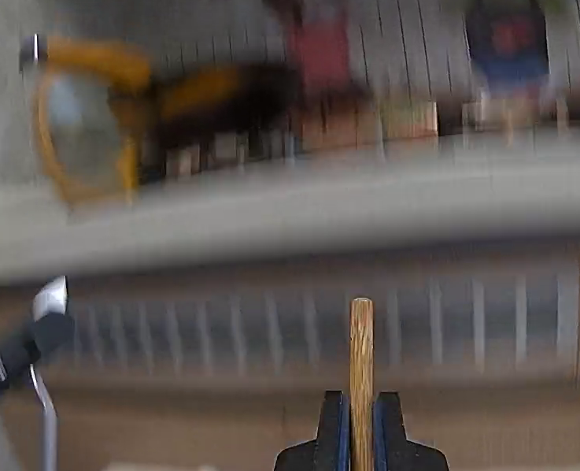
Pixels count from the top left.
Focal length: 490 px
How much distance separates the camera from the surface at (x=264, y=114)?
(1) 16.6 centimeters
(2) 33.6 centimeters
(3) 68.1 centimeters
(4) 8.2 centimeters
3

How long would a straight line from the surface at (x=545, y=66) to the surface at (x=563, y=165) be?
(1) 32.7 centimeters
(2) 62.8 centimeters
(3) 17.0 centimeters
2

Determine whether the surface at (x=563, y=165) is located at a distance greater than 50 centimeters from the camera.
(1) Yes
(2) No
2

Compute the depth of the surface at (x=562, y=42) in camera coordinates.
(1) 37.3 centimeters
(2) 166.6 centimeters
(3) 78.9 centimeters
3

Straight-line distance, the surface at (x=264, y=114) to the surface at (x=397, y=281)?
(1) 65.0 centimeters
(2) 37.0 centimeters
2

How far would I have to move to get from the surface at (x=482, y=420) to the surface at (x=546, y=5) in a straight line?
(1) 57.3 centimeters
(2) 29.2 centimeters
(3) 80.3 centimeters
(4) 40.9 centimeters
3

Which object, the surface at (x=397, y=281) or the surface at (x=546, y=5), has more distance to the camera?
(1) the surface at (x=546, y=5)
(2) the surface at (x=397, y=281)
1

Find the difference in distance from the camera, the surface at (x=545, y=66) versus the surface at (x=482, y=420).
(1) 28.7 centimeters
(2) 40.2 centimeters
2

